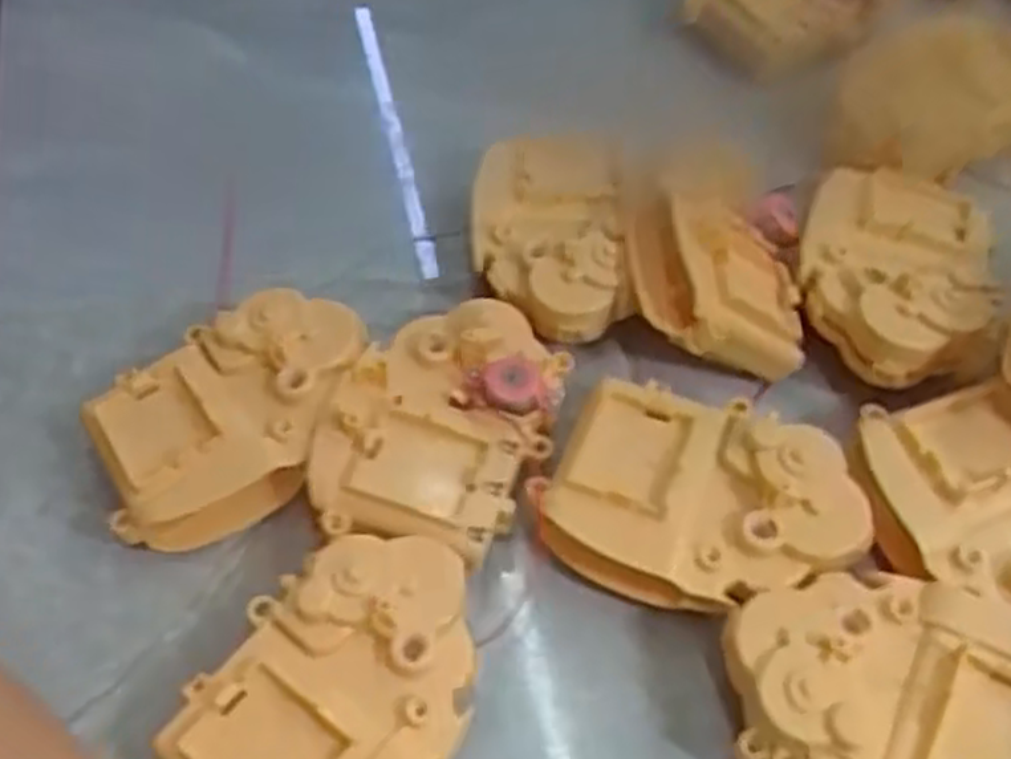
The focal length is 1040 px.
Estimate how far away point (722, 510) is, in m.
0.327
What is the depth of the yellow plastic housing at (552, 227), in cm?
40.4
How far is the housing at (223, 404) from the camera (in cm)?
36.7
